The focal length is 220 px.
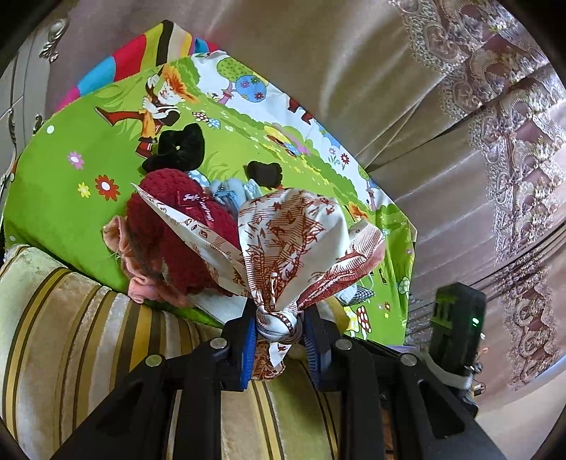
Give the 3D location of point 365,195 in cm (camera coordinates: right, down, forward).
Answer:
(31.3, -17.5, 73.0)

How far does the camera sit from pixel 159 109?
27.8 cm

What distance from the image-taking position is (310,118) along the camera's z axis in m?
0.601

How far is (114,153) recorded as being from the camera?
0.191 meters

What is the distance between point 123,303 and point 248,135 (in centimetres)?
39.9

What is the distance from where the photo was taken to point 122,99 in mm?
200

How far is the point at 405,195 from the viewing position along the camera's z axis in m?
0.755

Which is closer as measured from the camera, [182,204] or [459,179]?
[182,204]

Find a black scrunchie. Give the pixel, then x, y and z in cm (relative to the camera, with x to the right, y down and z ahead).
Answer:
(184, 149), at (-11.1, -11.2, 22.2)

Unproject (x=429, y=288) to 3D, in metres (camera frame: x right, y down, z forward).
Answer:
(0.909, 0.266, 1.067)

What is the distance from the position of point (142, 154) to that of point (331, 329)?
11.39 inches

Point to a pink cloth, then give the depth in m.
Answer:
[141, 283], 0.148 m

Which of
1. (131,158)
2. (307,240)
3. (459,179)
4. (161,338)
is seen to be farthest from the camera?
(459,179)

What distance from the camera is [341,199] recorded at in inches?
23.12

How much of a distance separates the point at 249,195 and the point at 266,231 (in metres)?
0.151

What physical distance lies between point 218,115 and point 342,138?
1.465 feet

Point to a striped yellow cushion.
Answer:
[70,336]

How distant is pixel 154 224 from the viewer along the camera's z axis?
0.143 m

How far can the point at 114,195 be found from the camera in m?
0.182

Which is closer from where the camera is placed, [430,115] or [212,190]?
[212,190]
